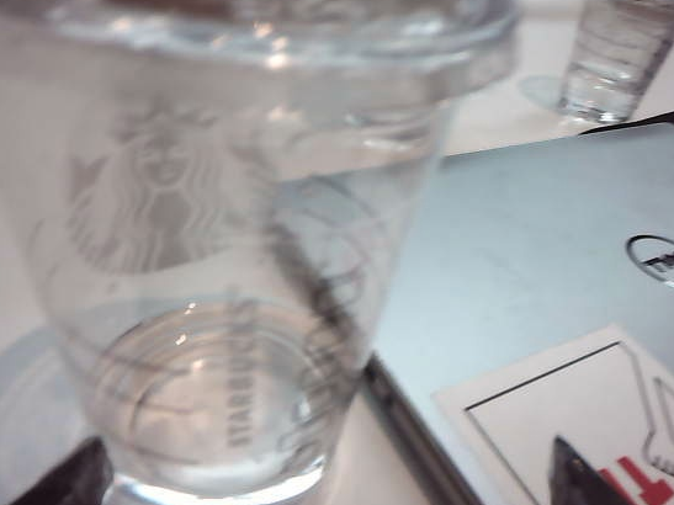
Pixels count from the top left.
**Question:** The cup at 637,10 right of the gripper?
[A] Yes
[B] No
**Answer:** [A]

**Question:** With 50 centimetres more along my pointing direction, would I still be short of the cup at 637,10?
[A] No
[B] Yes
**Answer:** [A]

